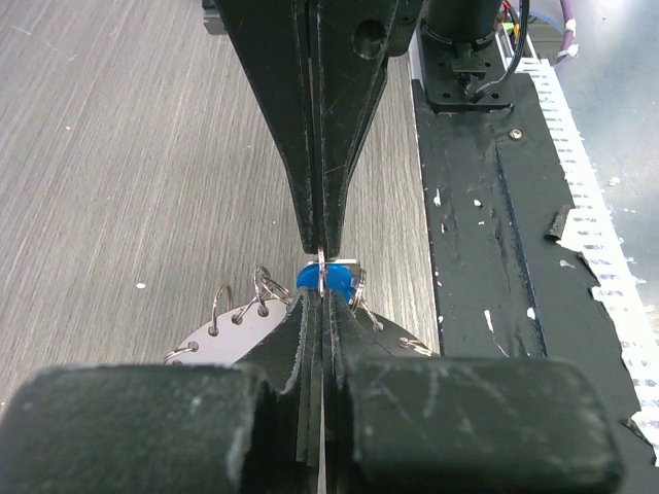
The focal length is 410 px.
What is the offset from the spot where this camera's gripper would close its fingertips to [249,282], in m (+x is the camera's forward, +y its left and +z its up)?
(0.113, 0.049, -0.003)

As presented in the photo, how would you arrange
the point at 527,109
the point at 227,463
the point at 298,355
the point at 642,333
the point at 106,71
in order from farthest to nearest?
the point at 106,71
the point at 527,109
the point at 642,333
the point at 298,355
the point at 227,463

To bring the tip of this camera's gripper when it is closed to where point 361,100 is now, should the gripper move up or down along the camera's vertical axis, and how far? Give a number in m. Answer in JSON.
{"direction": "up", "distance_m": 0.059}

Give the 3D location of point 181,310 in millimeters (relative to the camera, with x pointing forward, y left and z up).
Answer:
(253, 93, -38)

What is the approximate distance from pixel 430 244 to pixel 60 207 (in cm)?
26.9

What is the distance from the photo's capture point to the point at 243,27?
0.10 meters

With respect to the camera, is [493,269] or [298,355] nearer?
[298,355]

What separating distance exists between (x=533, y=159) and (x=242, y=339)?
0.27 metres

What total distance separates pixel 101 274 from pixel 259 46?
223 mm

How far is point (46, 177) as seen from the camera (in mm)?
308

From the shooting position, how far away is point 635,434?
0.21 metres

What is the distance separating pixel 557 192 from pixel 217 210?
0.25 m

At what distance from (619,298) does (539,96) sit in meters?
0.19

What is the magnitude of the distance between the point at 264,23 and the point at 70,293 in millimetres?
239

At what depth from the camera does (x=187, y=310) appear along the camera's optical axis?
0.25 m

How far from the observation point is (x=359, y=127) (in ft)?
0.38

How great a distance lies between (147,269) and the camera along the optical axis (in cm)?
26.8

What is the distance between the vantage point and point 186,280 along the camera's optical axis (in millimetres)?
263

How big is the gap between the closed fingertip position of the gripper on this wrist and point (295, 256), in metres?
0.12

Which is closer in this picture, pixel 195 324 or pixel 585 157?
pixel 195 324

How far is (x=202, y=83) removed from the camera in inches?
14.13

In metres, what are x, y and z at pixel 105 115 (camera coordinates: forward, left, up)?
(0.341, 0.192, 0.114)

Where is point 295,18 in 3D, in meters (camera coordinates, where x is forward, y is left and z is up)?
(0.096, 0.009, 0.056)

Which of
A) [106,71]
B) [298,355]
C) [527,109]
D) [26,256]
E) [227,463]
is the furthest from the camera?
[106,71]

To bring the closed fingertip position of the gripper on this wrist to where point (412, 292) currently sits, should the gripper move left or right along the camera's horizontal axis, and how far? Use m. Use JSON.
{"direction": "right", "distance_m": 0.055}

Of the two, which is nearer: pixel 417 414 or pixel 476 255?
pixel 417 414

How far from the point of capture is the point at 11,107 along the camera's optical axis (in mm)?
348
